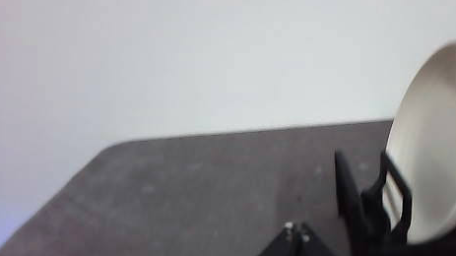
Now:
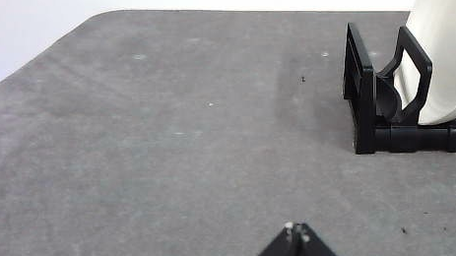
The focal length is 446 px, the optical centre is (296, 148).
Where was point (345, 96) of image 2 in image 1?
[339, 214]
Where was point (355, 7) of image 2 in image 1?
[342, 120]
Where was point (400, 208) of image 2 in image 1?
out of view
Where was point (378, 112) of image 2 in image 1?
[370, 231]
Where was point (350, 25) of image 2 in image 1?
[336, 153]
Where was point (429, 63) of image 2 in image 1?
[409, 190]
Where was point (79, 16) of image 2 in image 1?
[90, 149]
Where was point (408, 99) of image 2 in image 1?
[396, 218]
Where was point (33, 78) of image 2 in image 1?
[51, 220]
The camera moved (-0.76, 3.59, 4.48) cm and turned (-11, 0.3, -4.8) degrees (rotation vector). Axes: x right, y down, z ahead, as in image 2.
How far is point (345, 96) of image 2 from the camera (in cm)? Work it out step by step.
In image 1: (339, 214)
Lens distortion: small
Corrected for the turn = (339, 214) rotated by (11, -0.3, 4.8) degrees = (334, 131)
Parallax in y = 131 - 96 = 35 px
Pixels from centre = 131 - 148 = -17 px
Depth = (focal length × move down - pixels from centre × move ahead) / parallax = (446 × 3.59 - (-17) × 4.48) / 35 = (1601.14 - (-76.16)) / 35 = 1677.3 / 35 = 47.9 cm
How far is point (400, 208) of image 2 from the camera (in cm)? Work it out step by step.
In image 1: out of view, so can't triangulate
Depth by eye ≈ 32.7 cm
